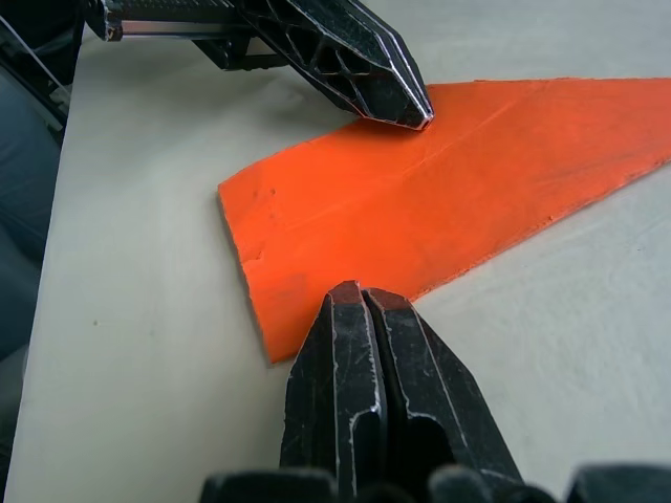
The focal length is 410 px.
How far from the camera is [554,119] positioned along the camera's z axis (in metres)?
0.119

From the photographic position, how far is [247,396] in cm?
9.7

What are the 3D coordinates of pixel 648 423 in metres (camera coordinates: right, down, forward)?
(0.059, 0.033, 0.077)

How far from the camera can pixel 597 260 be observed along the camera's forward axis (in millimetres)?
97

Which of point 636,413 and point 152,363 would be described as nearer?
point 636,413

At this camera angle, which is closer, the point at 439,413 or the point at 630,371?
the point at 439,413

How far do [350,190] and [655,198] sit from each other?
0.257 ft

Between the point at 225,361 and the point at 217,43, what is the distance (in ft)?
0.379

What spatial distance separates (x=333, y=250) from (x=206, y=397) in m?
0.049

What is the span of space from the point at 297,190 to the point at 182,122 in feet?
0.255

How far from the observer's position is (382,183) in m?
0.121

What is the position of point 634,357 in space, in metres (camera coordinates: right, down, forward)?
(0.062, 0.023, 0.084)

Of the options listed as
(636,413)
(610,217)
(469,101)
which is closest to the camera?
(636,413)

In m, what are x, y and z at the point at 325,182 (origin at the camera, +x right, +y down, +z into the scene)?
(-0.003, -0.020, 0.128)

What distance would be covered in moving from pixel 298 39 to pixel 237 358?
9.6 cm

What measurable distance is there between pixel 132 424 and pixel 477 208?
0.104 m

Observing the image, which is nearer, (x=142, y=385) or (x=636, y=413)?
(x=636, y=413)

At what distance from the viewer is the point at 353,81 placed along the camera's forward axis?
122mm

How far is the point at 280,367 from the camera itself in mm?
101

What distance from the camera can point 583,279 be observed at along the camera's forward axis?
95 mm

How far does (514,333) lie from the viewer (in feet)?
0.307

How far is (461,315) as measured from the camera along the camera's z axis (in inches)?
3.90

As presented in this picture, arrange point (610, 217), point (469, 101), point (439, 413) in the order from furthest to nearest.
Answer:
1. point (469, 101)
2. point (610, 217)
3. point (439, 413)
